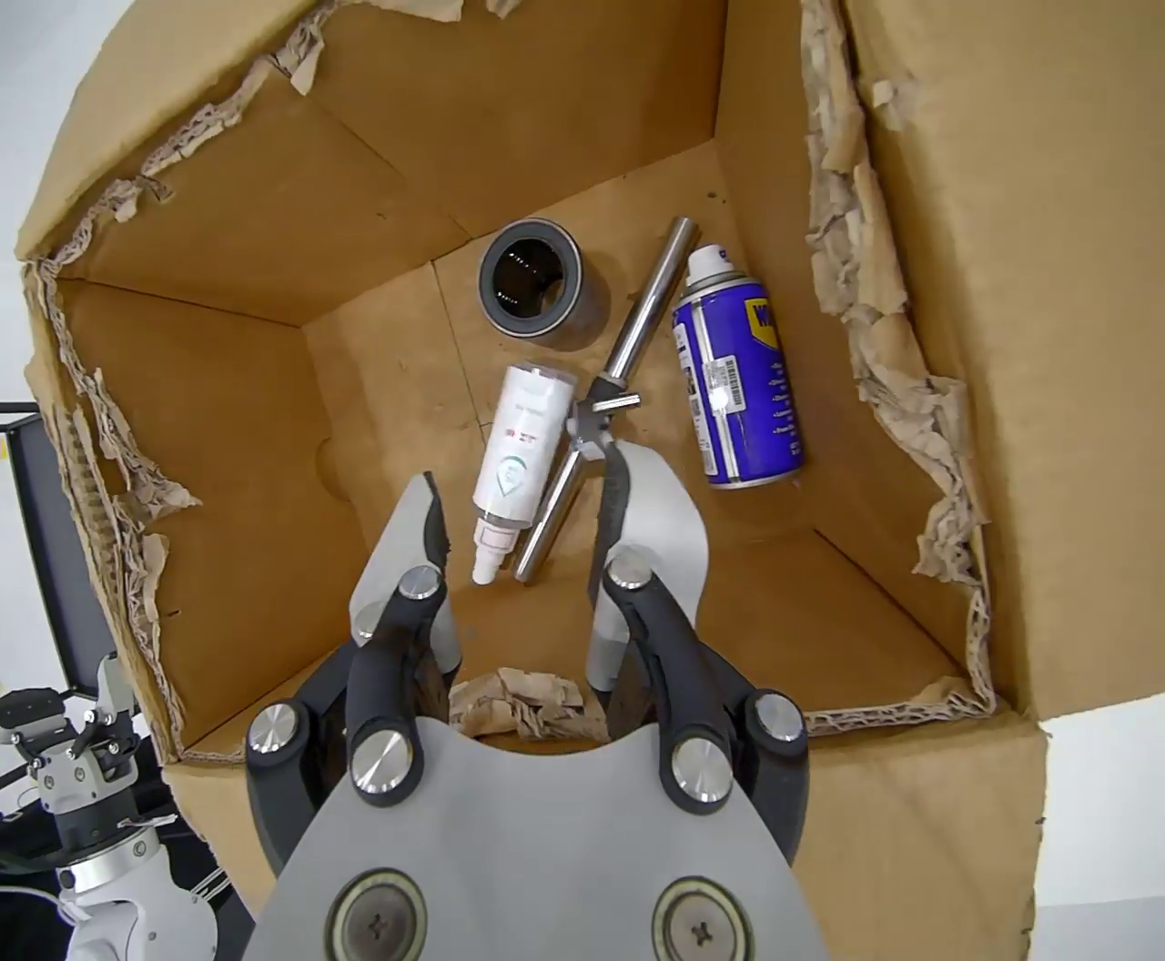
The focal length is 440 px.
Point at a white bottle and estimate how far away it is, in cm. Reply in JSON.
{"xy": [519, 447], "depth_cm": 23.6}
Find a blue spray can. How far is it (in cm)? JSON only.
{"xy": [740, 383], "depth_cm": 20.0}
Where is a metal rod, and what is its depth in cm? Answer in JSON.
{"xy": [637, 309], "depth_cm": 23.8}
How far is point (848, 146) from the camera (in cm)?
9.2
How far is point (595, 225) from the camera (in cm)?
24.9
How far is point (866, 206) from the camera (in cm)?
9.3
